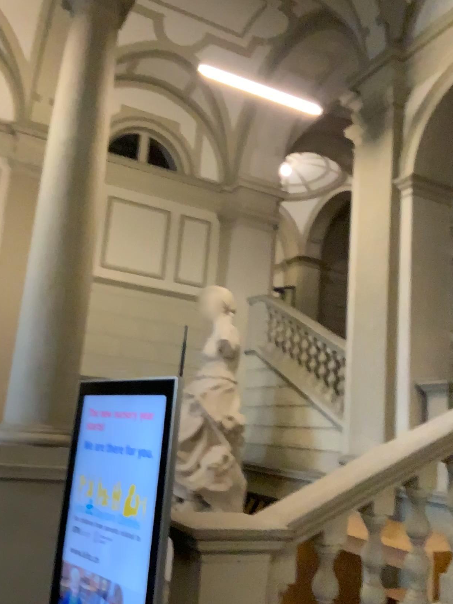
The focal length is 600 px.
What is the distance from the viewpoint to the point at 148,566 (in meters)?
2.05

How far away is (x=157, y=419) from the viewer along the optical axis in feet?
7.19

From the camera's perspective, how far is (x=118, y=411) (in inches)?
94.4

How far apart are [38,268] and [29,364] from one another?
769mm

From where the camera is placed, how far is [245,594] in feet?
7.57

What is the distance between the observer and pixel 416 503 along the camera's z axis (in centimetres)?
287

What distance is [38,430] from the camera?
4467 millimetres

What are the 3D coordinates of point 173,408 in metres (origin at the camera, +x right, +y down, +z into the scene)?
(-0.19, 0.39, 2.16)

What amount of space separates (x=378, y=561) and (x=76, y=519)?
1379mm

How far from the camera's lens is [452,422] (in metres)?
3.00

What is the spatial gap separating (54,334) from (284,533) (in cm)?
294

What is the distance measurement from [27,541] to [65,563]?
199cm

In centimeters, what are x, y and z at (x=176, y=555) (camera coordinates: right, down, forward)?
(-19, 98, 228)

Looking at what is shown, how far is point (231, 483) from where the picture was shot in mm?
2649

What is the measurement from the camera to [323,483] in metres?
2.60

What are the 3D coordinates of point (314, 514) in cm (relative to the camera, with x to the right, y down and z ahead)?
(38, 91, 253)
